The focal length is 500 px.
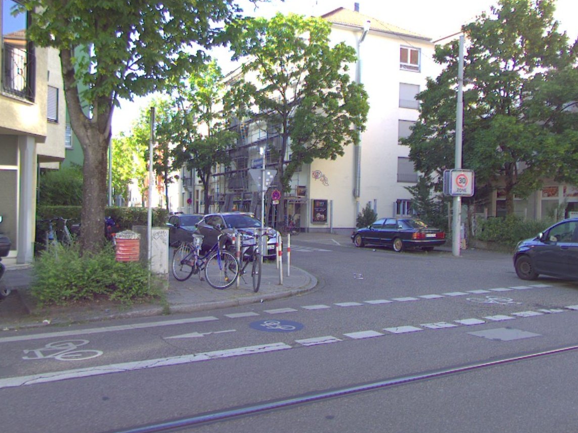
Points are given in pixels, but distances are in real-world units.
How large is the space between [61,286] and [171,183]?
6308 centimetres

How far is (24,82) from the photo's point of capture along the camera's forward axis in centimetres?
1012

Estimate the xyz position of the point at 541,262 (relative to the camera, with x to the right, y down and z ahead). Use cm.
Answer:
(559, 98, 1191)

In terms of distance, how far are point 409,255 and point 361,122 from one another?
70.8 feet

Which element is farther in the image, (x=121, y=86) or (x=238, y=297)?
(x=238, y=297)

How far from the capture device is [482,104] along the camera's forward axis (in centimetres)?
2870

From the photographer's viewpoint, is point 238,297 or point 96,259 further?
point 238,297

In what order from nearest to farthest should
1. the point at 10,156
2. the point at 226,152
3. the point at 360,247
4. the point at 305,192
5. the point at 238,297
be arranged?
the point at 238,297 < the point at 10,156 < the point at 360,247 < the point at 305,192 < the point at 226,152

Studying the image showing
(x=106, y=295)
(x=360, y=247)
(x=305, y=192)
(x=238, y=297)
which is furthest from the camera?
(x=305, y=192)

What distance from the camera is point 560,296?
9.66 m

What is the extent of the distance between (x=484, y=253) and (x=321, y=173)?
18042 millimetres

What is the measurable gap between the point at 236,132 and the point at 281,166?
6477mm

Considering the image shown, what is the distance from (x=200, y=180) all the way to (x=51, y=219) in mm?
41330

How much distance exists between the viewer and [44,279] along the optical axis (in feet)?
22.6

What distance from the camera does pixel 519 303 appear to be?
8.81 meters

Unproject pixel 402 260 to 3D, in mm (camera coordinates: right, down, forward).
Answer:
(3350, 1260, 15432)

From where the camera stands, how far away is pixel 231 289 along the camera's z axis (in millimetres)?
8808

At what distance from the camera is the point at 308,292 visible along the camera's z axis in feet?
30.0

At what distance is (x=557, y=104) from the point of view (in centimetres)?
2370

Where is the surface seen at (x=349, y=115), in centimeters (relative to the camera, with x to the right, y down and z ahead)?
(365, -599, 3125)

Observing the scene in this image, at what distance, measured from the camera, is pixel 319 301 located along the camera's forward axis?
8280 millimetres

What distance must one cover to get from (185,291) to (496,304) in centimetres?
515

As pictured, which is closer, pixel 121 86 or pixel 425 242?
pixel 121 86
